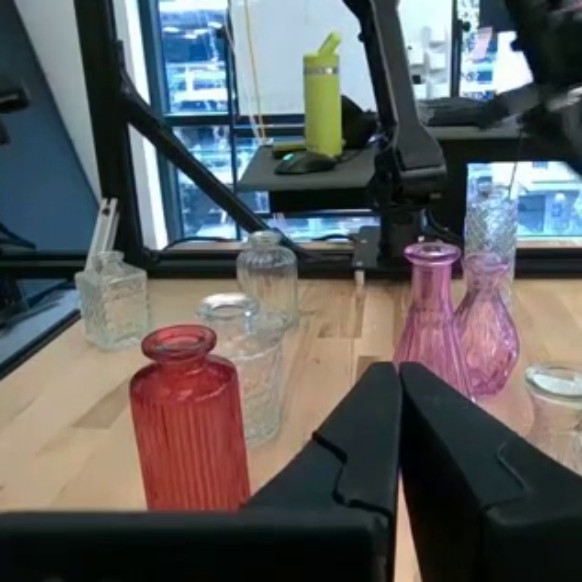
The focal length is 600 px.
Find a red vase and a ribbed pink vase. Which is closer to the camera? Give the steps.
Red vase: pixel (182, 390), depth ≈ 27.4 cm
Ribbed pink vase: pixel (428, 346), depth ≈ 38.4 cm
Comparison: 27.4 < 38.4
Answer: red vase
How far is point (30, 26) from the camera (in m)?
3.19
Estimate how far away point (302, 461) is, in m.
0.07
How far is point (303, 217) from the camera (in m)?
1.07
